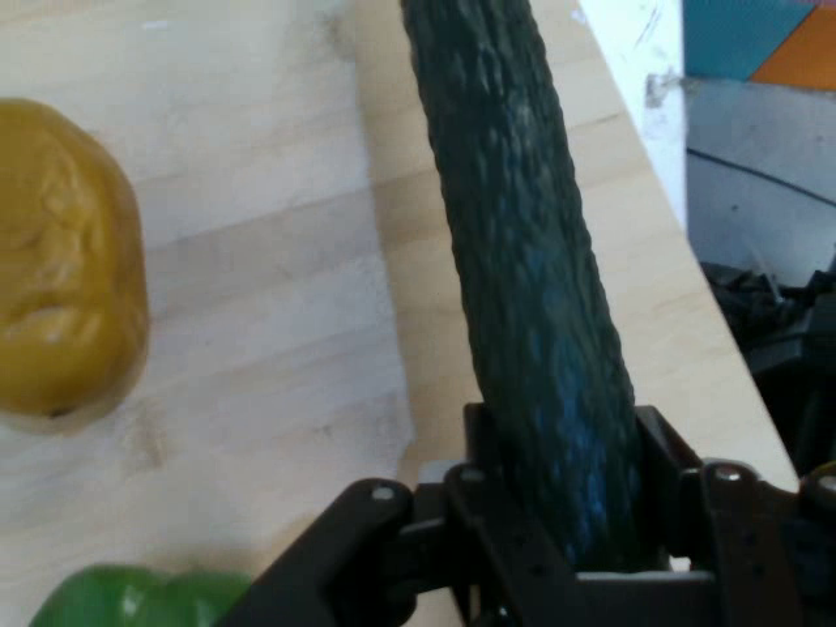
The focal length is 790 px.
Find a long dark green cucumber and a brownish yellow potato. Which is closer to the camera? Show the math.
Long dark green cucumber: pixel (523, 261), depth ≈ 16.6 cm
Brownish yellow potato: pixel (59, 268), depth ≈ 20.5 cm
Depths: 16.6 < 20.5
Closer to the camera: long dark green cucumber
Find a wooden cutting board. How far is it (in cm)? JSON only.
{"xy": [263, 328], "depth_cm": 26.2}
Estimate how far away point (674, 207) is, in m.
0.304
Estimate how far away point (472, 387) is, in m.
0.263
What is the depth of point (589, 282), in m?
0.170
